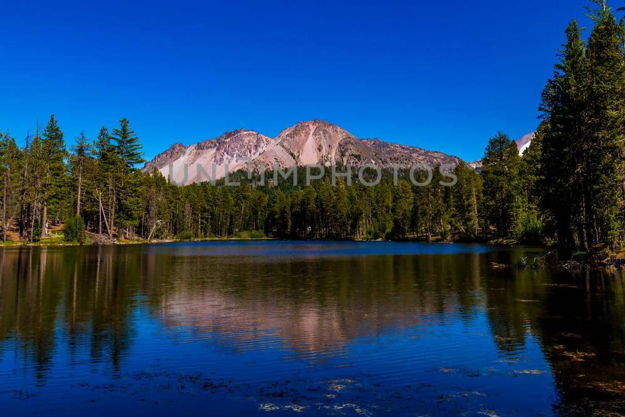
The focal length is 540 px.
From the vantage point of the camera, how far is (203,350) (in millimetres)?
17595

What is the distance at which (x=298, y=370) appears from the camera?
1509 cm

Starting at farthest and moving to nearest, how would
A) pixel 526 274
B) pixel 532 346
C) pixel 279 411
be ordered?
pixel 526 274 → pixel 532 346 → pixel 279 411

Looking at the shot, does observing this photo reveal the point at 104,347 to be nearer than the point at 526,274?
Yes

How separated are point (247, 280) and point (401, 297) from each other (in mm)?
13341

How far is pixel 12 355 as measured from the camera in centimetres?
1631

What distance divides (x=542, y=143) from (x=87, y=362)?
7003cm

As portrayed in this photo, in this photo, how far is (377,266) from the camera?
175 feet

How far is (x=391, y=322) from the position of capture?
891 inches

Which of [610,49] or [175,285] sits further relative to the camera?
[610,49]

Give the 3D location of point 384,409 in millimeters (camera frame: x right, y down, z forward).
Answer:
(1542, 4254, 11759)

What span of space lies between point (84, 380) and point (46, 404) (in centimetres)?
192

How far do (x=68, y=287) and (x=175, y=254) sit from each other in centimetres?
3978

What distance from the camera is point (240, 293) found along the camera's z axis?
1275 inches

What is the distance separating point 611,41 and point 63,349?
1781 inches

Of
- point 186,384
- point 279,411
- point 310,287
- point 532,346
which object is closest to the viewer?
point 279,411

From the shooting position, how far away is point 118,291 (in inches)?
1272

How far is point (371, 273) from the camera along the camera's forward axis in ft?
148

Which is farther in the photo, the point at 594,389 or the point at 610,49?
the point at 610,49

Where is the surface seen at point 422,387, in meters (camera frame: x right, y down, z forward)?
(2.70, 4.36, 13.49)

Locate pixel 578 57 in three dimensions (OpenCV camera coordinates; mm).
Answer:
(26270, -14916, 52150)

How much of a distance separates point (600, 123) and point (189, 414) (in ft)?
141

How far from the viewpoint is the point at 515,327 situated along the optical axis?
2107 centimetres
